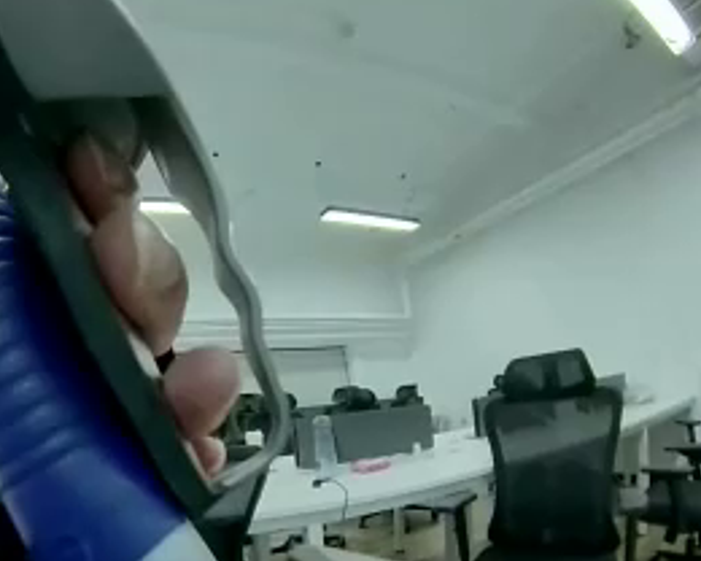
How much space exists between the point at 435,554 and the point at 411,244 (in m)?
4.402

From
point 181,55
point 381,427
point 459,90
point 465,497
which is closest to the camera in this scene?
point 465,497

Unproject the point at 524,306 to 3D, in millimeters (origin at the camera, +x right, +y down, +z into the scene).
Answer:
(2046, 258, 5013)

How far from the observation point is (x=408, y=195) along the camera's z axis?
5.696 metres

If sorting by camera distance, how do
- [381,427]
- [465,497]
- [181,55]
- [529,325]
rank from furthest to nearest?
[529,325] > [181,55] > [381,427] > [465,497]

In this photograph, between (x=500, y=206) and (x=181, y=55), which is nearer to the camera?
(x=181, y=55)

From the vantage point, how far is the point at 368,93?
386.2 cm

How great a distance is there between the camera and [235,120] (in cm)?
377.3

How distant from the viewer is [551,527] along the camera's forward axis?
159.6 centimetres

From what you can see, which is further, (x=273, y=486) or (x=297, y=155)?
(x=297, y=155)

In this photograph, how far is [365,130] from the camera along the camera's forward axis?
4361 millimetres

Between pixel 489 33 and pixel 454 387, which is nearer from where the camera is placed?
pixel 489 33

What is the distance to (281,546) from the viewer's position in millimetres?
2801

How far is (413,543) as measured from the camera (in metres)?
3.064

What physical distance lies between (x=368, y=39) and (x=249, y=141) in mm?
1535

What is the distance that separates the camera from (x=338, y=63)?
3458mm

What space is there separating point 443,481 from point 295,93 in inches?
130.67

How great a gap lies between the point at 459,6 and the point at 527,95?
4.574 feet

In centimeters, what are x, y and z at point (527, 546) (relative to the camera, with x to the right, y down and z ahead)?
(84.3, 107.7, 161.0)

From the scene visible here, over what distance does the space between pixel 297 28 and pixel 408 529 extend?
13.896ft

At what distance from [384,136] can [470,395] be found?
3.287 metres

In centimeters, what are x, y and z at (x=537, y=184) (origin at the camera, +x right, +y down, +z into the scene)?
(206.9, -104.9, 468.9)

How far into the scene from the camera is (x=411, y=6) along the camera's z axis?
308.9 centimetres
